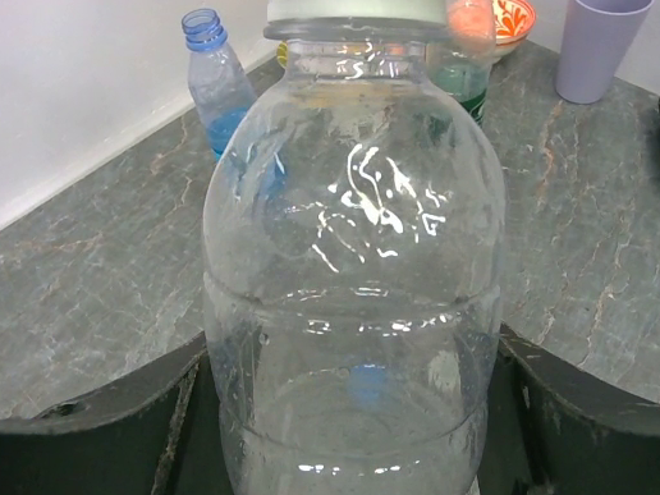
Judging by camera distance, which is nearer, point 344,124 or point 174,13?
point 344,124

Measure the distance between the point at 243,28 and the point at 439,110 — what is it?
2.326ft

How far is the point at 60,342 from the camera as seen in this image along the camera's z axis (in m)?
0.50

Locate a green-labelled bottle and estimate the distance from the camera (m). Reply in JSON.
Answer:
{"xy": [467, 40], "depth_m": 0.445}

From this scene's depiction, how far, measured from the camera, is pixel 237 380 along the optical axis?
8.4 cm

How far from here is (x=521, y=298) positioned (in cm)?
46.6

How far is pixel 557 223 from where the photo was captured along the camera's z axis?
0.51 meters

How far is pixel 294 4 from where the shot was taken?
78 mm

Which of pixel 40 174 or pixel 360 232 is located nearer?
pixel 360 232

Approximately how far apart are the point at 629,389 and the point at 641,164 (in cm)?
27.5

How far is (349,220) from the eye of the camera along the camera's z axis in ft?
0.25

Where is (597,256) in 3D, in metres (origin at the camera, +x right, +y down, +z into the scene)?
(0.268, 0.009, 0.481)

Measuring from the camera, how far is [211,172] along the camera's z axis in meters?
0.61

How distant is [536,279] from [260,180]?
44.9cm

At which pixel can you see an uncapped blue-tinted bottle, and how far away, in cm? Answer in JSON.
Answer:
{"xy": [216, 77], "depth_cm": 42.3}

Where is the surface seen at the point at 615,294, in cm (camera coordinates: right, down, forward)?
(27.2, 4.5, 45.5)

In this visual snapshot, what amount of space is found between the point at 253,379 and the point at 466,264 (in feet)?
0.13

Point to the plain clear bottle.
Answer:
[352,238]

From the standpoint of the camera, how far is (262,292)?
0.08 m

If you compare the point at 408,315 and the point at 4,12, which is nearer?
the point at 408,315
